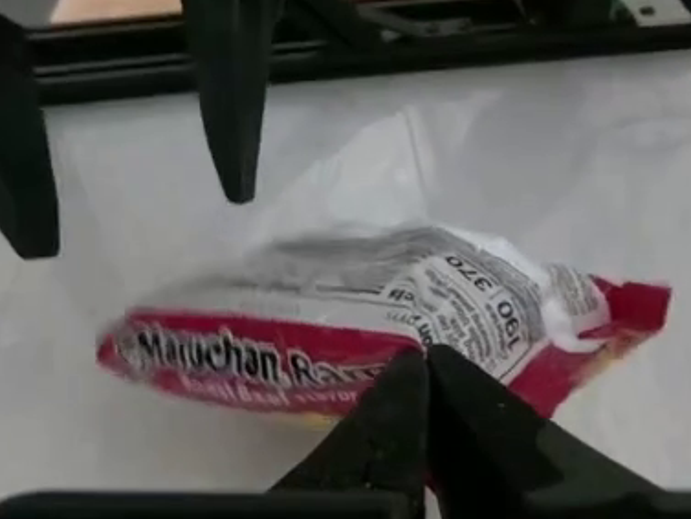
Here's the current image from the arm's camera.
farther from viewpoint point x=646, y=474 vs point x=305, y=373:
point x=646, y=474
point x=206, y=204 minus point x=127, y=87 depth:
-6.0 cm
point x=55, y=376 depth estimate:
23.7 cm
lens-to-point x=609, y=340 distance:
13.5 cm
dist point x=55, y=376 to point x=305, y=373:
15.6 cm
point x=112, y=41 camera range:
37.8 cm
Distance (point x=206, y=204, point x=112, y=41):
15.7 cm
